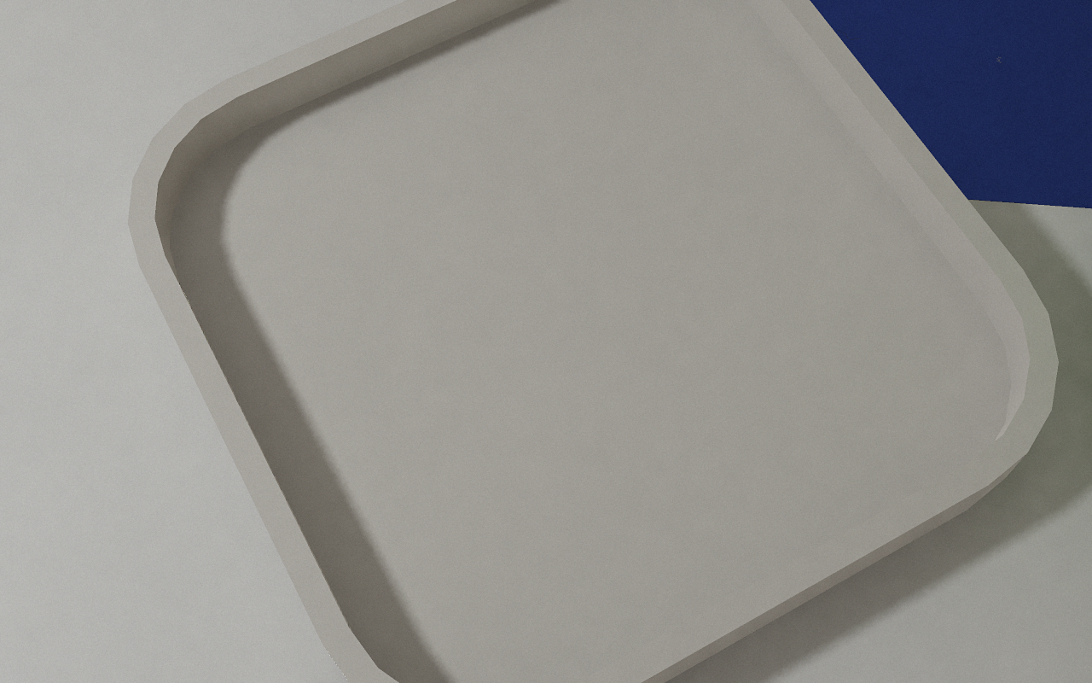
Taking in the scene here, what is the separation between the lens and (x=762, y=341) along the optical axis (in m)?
0.31

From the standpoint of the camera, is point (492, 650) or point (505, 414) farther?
point (505, 414)

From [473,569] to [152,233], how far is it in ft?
0.34

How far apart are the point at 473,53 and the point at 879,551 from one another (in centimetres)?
15.8

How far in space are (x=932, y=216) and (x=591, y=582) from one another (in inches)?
4.57

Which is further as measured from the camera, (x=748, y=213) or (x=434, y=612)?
(x=748, y=213)

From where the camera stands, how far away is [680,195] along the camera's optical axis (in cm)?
33.0

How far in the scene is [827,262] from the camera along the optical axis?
32.2cm

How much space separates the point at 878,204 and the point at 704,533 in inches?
3.65

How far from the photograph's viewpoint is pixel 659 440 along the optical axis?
0.996 ft

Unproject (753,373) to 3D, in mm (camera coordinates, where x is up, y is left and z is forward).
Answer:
(-7, -47, 310)

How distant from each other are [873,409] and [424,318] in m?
0.10

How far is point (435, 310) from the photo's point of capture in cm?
31.7

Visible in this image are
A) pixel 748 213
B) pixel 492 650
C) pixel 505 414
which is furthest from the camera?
pixel 748 213

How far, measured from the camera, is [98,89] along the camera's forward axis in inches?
13.70

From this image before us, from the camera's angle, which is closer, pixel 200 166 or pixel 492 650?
pixel 492 650

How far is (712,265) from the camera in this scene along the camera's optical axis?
1.056ft

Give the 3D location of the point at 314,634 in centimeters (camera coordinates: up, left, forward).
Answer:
(-6.1, 4.9, 28.9)

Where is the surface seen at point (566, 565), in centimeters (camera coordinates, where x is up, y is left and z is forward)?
(-4.7, -0.4, 29.2)

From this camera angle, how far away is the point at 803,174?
33.2 centimetres

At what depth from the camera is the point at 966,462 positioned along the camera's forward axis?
0.30m

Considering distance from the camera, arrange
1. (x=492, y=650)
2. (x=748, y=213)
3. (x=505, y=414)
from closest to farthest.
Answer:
1. (x=492, y=650)
2. (x=505, y=414)
3. (x=748, y=213)
